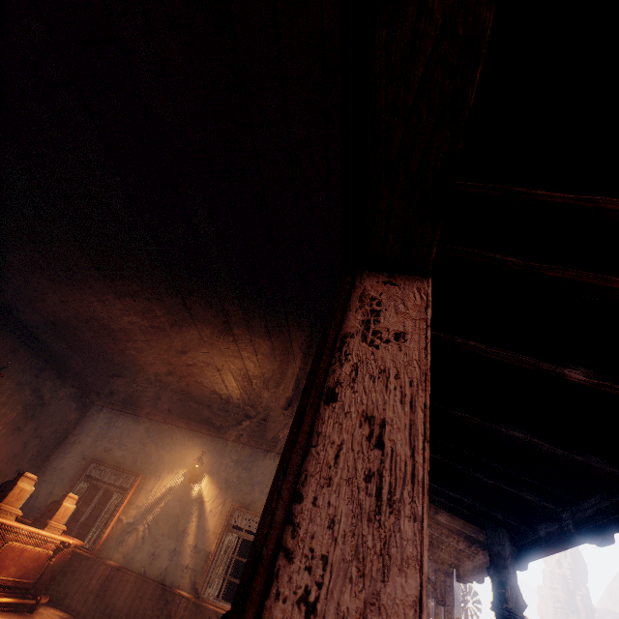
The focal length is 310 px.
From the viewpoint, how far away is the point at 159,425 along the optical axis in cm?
849

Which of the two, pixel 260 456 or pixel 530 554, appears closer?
pixel 530 554

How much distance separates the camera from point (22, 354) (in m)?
7.13

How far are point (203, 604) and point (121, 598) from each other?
5.52 ft

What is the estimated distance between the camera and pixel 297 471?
0.66 meters

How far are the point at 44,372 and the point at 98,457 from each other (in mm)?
2533

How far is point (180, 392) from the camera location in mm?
7145

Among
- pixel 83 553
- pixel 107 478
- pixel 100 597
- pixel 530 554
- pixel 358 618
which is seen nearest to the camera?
pixel 358 618

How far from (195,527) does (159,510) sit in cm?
100

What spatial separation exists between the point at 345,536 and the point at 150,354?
6.50 meters

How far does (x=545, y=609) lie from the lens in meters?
75.6

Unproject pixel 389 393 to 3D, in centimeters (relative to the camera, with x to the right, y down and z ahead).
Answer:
(20, 21, 79)

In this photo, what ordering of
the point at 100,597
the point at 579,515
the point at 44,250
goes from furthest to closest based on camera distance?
the point at 100,597 → the point at 44,250 → the point at 579,515

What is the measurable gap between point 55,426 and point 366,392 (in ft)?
34.0

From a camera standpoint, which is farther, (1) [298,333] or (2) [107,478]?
(2) [107,478]

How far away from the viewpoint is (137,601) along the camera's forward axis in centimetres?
591

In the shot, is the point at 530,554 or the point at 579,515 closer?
the point at 579,515

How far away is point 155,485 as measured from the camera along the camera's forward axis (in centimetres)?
740

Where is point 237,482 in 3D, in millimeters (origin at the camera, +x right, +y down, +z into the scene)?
(-1700, 4072, 7301)

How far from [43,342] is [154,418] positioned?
324cm

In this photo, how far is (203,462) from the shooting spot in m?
7.68

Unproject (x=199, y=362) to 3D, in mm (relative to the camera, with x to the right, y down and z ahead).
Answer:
(-2070, 994, 5836)

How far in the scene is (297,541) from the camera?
0.58 meters
